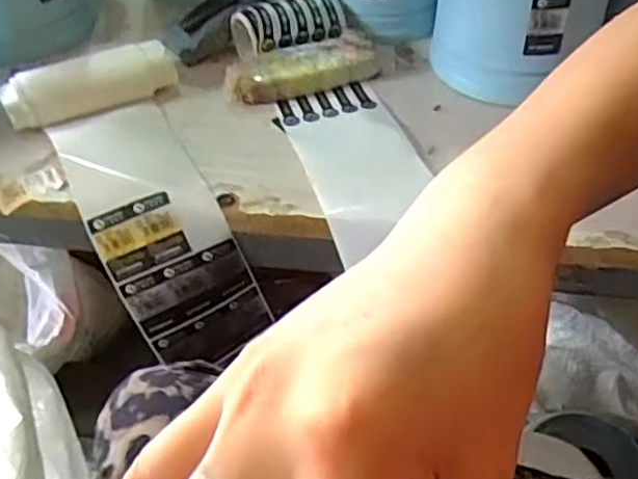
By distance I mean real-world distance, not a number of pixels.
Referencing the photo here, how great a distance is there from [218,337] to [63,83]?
0.261 m

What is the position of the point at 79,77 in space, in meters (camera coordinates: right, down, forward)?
(-0.215, -0.145, 0.597)

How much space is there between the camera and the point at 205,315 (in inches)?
21.64

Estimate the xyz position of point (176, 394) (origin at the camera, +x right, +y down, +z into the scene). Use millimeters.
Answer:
(-89, 97, 415)

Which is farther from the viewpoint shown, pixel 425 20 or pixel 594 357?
pixel 594 357

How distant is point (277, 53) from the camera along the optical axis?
624 millimetres

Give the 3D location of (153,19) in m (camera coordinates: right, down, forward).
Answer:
(-0.193, -0.257, 0.773)

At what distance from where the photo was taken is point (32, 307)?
36.04 inches

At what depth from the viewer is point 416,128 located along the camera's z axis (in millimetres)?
594

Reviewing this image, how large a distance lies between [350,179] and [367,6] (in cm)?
22.8

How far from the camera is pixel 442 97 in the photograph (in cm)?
62.9

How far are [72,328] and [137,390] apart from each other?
458 millimetres

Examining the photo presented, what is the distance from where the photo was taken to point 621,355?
76.5cm

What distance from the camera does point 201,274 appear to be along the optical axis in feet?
1.738

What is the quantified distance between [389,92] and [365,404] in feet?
1.675

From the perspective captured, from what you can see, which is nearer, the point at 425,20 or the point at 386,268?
the point at 386,268

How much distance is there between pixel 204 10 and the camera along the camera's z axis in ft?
2.172

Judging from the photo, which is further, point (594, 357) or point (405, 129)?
point (594, 357)

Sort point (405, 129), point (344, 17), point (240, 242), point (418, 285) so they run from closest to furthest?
point (418, 285) < point (240, 242) < point (405, 129) < point (344, 17)

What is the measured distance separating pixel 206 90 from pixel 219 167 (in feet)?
0.383

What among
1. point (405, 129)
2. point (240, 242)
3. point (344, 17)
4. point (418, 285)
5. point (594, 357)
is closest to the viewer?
point (418, 285)

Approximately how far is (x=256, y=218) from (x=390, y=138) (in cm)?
14.4

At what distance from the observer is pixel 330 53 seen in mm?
629
